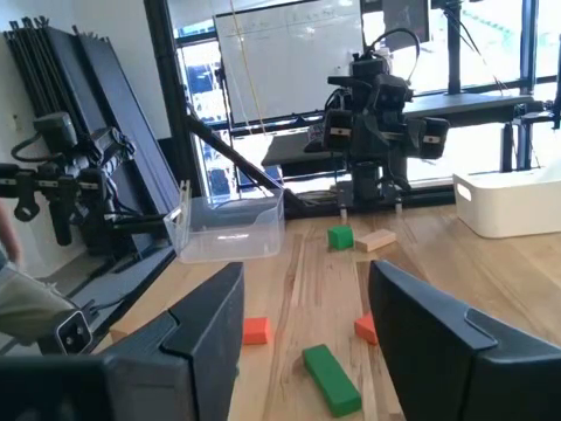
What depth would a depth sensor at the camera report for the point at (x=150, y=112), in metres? Depth: 3.209 metres.
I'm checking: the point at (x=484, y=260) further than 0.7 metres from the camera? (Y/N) N
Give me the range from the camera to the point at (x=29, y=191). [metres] Around 0.681 metres.
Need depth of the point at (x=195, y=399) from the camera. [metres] Estimated at 0.062 metres.
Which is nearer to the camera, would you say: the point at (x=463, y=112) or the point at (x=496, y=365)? Should be the point at (x=496, y=365).
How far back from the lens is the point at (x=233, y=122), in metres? Estimated at 3.372 metres.
